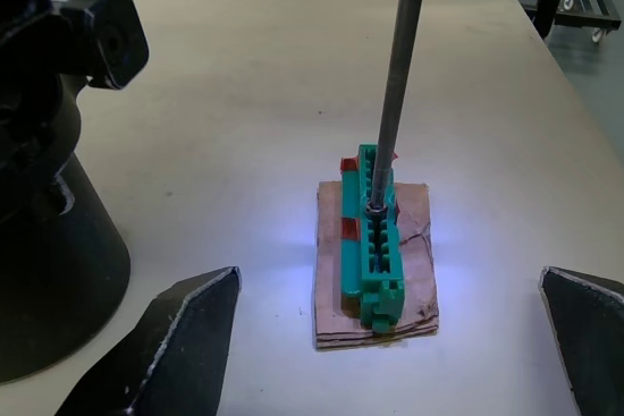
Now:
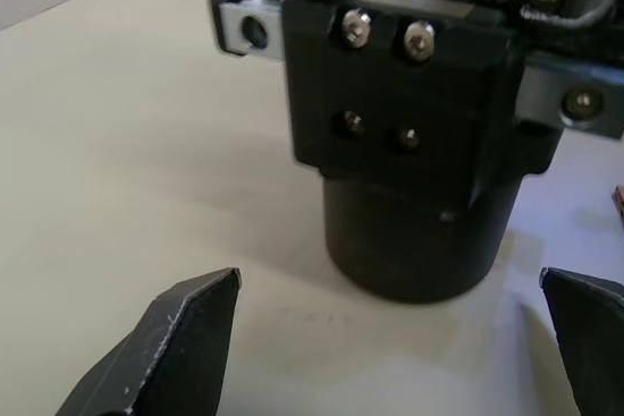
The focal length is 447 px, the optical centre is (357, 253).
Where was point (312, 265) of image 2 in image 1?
out of view
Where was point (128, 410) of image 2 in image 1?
on the gripper
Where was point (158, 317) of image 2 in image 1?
on the gripper
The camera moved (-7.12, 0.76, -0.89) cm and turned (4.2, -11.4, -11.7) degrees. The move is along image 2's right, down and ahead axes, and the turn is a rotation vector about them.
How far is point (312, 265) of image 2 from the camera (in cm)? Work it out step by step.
In image 1: out of view, so can't triangulate
Estimated depth ≈ 11.8 cm
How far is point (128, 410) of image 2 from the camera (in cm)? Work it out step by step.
In image 1: it moves with the camera, so can't triangulate
Estimated depth ≈ 5.7 cm
